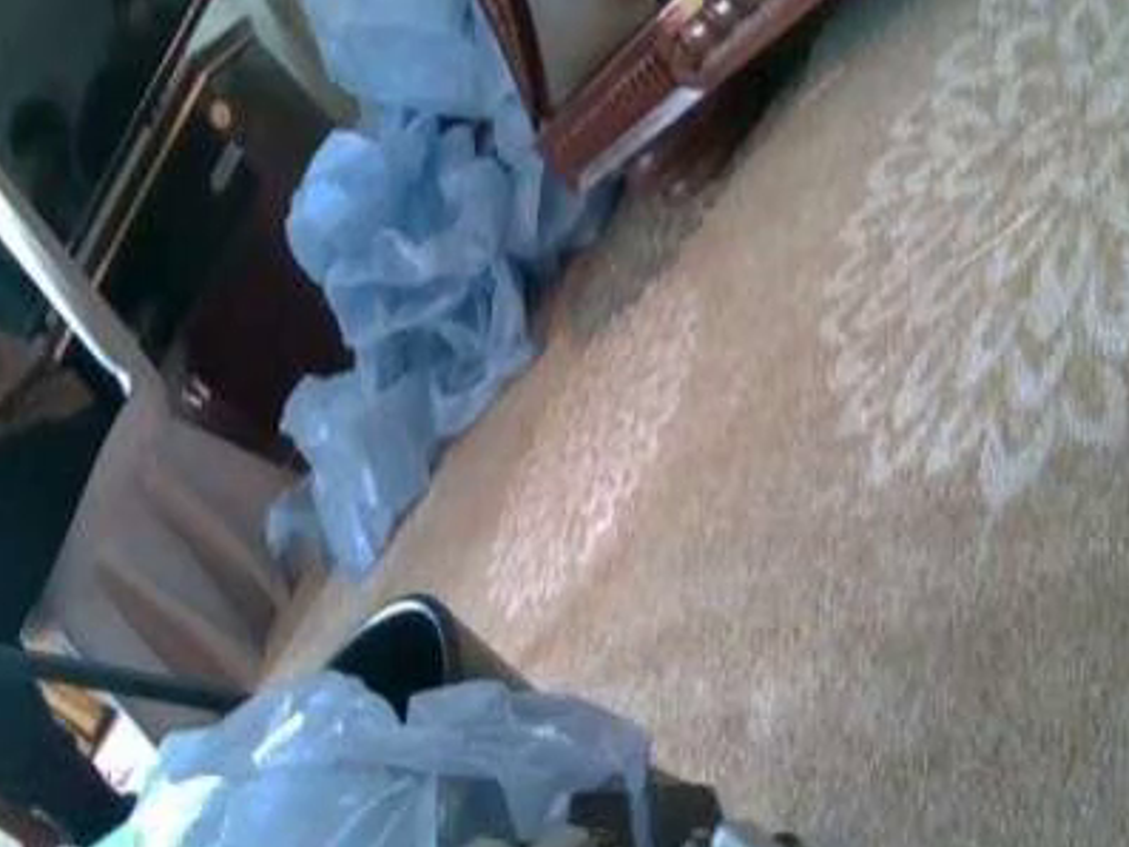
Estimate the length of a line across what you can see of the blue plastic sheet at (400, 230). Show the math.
Real size: about 47.9 cm
Endpoints: (288, 229), (593, 234)
Size in the image = sqrt((593 - 288)^2 + (234 - 229)^2) = 305 px
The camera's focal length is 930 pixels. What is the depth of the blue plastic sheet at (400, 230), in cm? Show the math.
Depth = focal length * real size / size in the image = 930 * 47.9 / 305 = 146.1 cm
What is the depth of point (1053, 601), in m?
0.443
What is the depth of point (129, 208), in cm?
213.2
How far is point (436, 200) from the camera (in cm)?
134.8
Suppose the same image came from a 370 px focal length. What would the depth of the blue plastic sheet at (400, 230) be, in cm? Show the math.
Depth = focal length * real size / size in the image = 370 * 47.9 / 305 = 58.1 cm
